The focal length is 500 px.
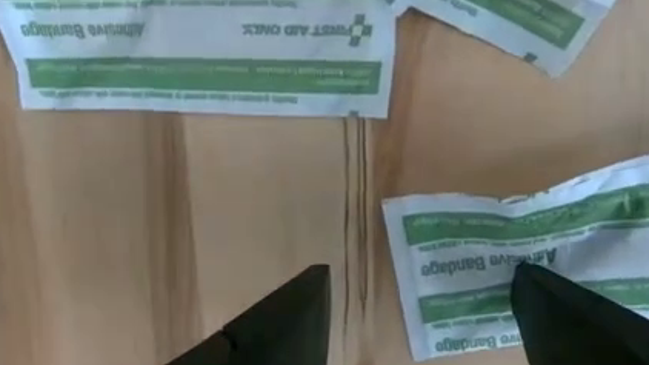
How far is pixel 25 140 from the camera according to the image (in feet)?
0.340

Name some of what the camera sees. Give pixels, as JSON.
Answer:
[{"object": "long green-and-white paper bandage strip", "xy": [639, 253]}]

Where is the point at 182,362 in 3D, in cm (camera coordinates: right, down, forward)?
(-1.8, 2.3, 6.6)

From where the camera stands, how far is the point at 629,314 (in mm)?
72

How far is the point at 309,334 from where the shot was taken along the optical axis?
8.3 centimetres

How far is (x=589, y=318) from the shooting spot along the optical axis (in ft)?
0.236

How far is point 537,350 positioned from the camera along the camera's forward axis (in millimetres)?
88

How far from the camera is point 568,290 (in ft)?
0.272

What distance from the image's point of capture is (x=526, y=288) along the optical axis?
0.091 metres

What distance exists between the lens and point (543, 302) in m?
0.086

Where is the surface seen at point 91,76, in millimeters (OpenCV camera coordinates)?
(-43, -20, 99)

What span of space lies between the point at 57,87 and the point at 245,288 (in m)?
0.052

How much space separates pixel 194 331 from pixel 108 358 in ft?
0.074

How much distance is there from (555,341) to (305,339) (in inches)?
1.69
